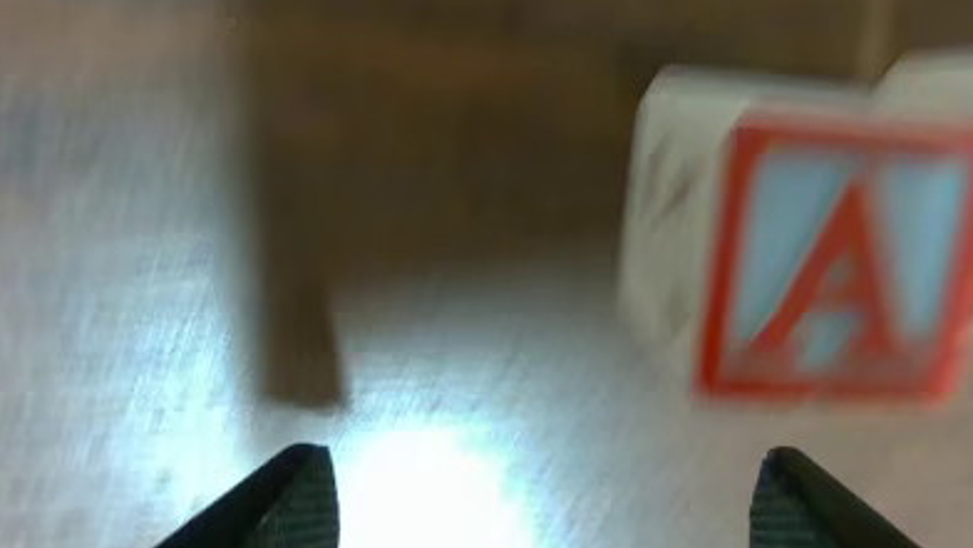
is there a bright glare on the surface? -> Yes, near the bottom.
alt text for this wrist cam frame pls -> Blurry close-up of a red-framed letter block on a shiny, scratched surface, with dark gripper tips at the bottom edge.
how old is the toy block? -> Can't tell from the photo.
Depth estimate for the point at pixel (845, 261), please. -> about 8.0cm
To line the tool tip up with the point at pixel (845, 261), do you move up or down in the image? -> up
